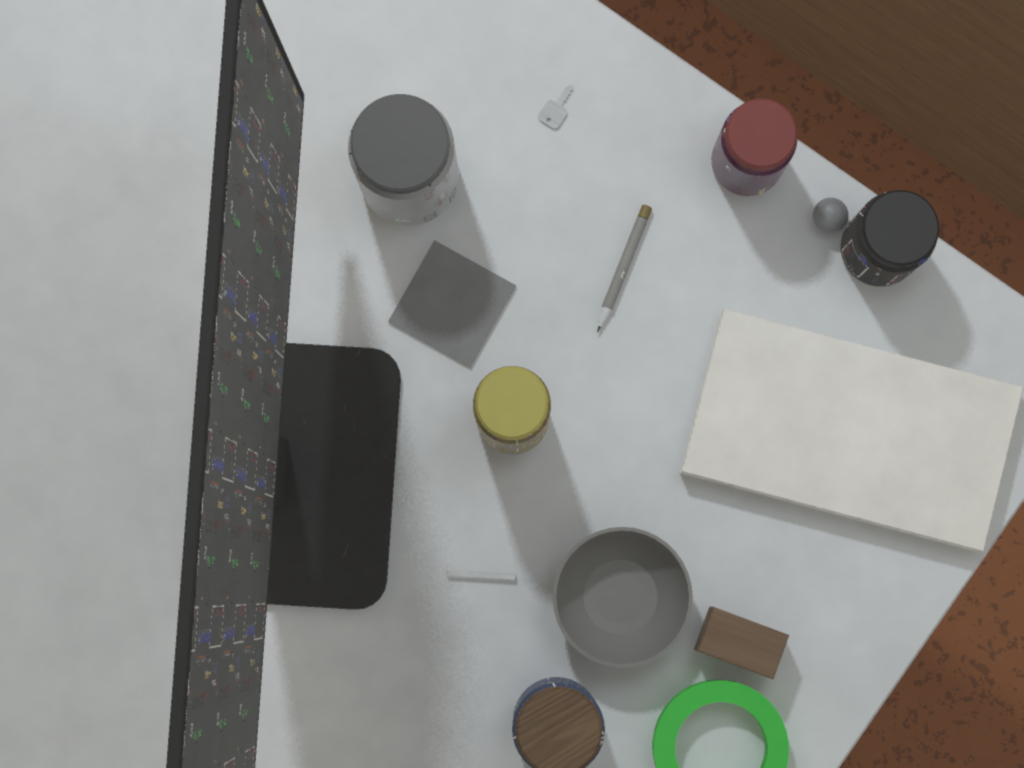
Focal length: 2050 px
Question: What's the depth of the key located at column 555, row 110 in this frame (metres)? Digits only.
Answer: 1.75

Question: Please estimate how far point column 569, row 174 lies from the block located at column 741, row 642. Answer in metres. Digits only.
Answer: 0.42

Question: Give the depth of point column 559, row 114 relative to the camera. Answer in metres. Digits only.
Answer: 1.75

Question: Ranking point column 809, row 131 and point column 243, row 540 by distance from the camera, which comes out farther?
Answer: point column 809, row 131

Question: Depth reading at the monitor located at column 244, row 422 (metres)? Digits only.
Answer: 1.38

